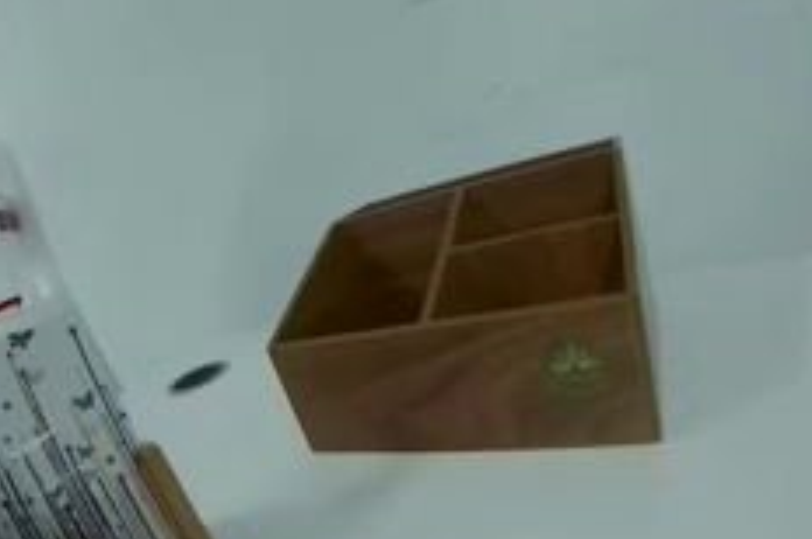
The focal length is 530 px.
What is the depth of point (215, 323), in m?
0.979
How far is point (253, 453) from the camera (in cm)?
34.1
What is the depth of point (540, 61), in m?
0.536
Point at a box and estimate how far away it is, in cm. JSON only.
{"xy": [477, 320], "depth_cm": 23.0}
